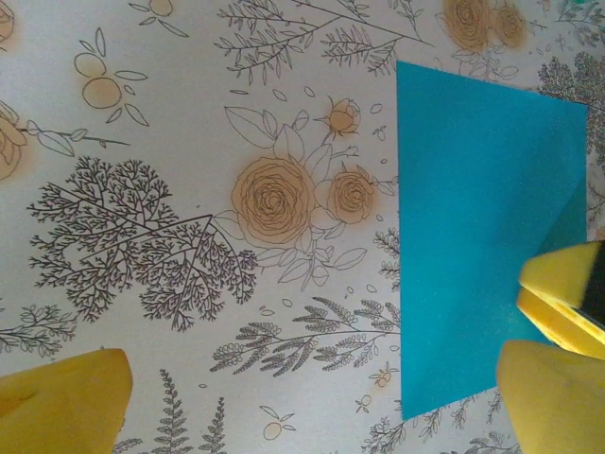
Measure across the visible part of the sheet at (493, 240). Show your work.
Actual span ≈ 19.5 cm
Edges: (492, 84), (495, 384)
Apparent span = √((495 − 492)² + (384 − 84)²) = 300 px
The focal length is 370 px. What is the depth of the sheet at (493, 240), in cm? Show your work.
Depth = focal length × actual span / apparent span = 370 × 19.5 / 300 = 24.1 cm
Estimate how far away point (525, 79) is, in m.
0.25
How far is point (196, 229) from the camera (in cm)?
15.0
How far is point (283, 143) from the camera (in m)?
0.17
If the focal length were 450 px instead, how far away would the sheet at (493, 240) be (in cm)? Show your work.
Depth = focal length × actual span / apparent span = 450 × 19.5 / 300 = 29.2 cm
